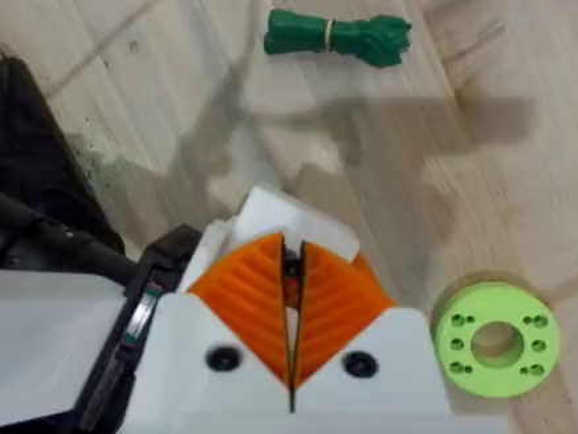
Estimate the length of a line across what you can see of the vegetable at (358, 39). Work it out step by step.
Real span ≈ 9.7 cm
Opposite edges: (265, 32), (410, 43)
Apparent span = √((410 - 265)² + (43 - 32)²) = 145 px
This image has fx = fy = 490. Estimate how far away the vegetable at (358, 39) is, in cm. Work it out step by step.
Depth = focal length · real span / apparent span = 490 · 9.7 / 145 = 32.8 cm
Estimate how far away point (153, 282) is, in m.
0.19
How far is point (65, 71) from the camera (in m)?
0.38
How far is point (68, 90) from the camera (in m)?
0.38
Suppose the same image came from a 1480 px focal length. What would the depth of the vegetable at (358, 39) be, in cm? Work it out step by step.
Depth = focal length · real span / apparent span = 1480 · 9.7 / 145 = 99.0 cm
